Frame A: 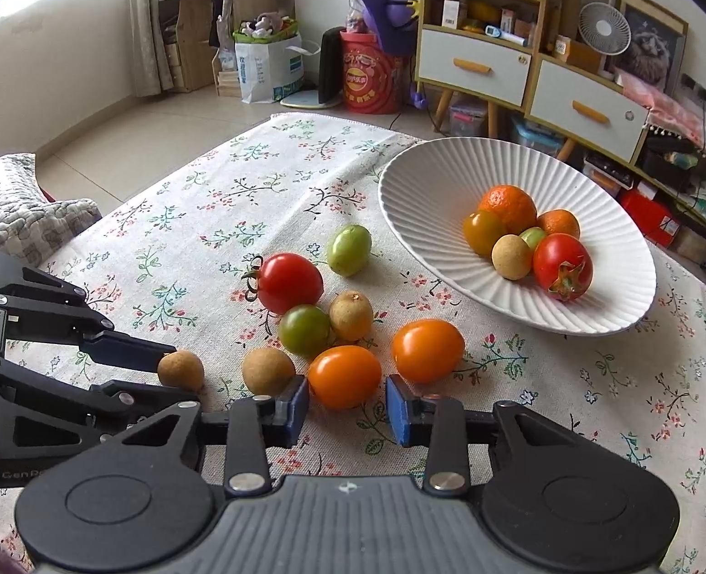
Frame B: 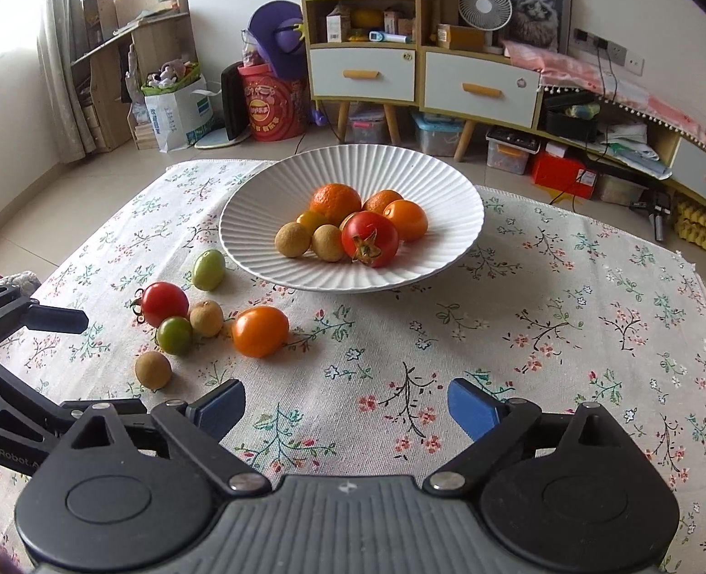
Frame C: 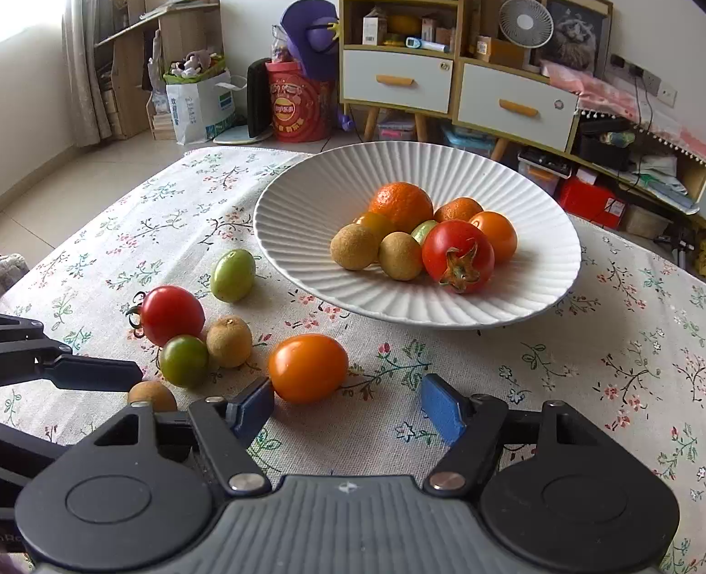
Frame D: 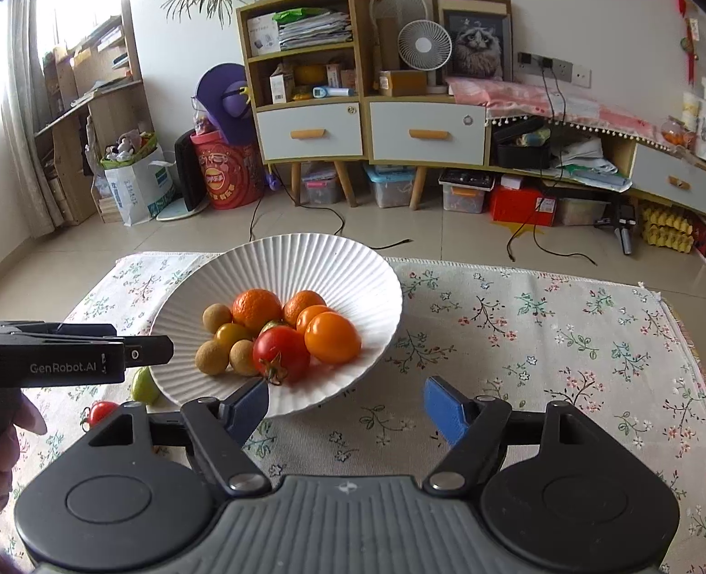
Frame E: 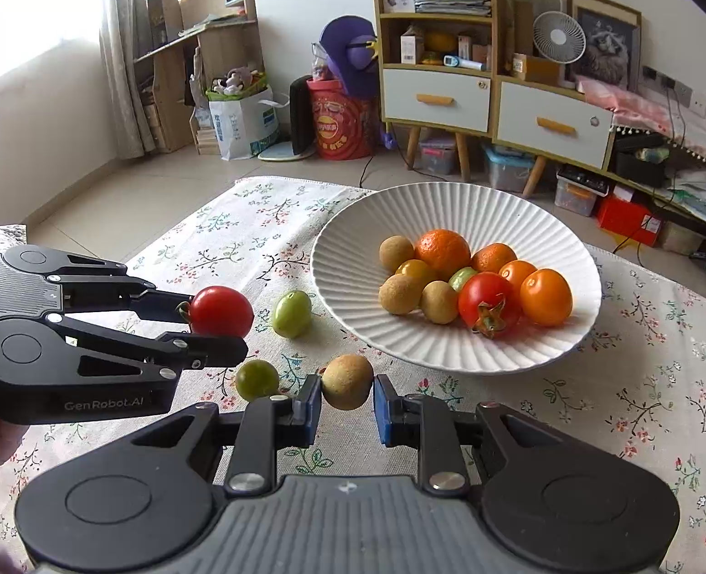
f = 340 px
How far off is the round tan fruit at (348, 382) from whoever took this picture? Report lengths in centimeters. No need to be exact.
13

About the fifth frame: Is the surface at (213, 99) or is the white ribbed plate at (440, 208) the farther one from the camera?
surface at (213, 99)

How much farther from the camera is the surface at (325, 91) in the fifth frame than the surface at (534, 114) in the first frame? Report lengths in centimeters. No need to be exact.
30

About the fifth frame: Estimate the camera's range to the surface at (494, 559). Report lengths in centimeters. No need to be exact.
3

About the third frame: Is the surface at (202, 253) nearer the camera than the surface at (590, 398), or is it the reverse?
surface at (590, 398)

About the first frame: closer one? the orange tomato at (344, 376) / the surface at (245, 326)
orange tomato at (344, 376)

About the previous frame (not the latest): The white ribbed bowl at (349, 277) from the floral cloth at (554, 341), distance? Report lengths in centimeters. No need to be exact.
19

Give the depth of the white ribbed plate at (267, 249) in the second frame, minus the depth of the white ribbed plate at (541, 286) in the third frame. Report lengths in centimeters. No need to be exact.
9

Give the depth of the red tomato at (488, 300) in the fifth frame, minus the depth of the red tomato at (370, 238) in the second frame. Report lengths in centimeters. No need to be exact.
-3

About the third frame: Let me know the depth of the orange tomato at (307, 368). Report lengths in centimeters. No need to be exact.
14

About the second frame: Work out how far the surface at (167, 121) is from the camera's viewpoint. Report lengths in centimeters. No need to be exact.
125

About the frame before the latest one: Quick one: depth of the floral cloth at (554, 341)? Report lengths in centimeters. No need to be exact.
26

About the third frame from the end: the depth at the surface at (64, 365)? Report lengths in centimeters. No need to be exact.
11

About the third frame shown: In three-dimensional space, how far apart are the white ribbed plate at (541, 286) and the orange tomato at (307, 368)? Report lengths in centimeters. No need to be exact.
13

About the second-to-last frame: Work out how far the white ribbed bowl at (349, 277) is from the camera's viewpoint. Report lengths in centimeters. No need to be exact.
30

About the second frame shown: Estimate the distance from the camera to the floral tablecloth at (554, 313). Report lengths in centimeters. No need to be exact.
23

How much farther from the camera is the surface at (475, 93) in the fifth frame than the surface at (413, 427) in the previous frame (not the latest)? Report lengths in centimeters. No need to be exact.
66

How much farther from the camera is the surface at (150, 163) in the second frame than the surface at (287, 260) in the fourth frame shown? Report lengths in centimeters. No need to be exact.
99

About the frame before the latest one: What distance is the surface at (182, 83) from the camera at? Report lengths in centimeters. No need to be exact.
121

